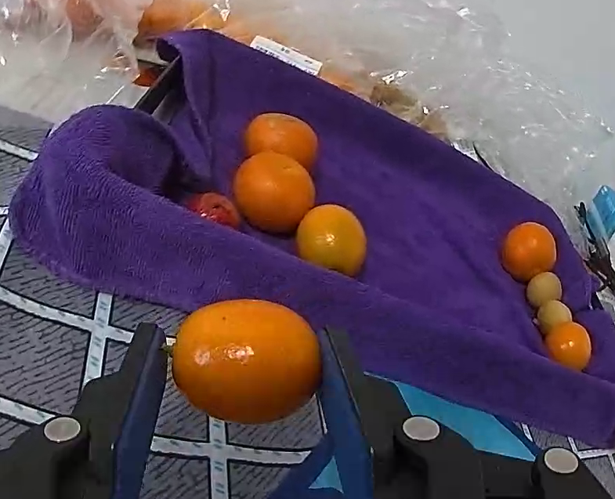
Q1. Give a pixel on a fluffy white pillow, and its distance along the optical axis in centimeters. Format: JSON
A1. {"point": null, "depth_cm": null}

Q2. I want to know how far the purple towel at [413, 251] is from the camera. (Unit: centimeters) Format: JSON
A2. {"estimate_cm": 28.1}

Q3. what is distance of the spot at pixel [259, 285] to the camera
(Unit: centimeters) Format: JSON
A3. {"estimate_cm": 16.9}

